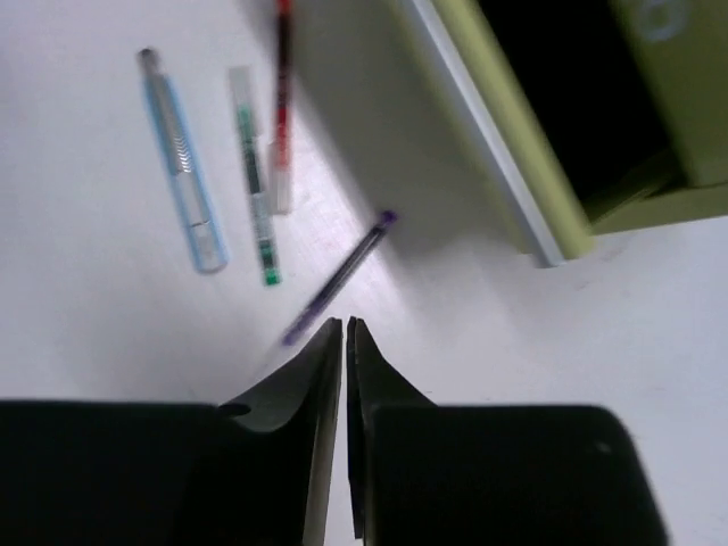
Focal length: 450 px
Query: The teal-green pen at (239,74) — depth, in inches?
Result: Maybe 11.3 inches.
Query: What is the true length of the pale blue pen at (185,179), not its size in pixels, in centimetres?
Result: Maybe 14.4 centimetres.
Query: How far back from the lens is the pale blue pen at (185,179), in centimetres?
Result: 27.9 centimetres or so.
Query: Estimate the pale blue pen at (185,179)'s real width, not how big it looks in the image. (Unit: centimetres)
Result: Just about 1.8 centimetres.
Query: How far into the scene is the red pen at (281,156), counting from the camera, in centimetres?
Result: 29.0 centimetres or so.
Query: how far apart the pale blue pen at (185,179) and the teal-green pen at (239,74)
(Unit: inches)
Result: I'd say 3.0 inches.
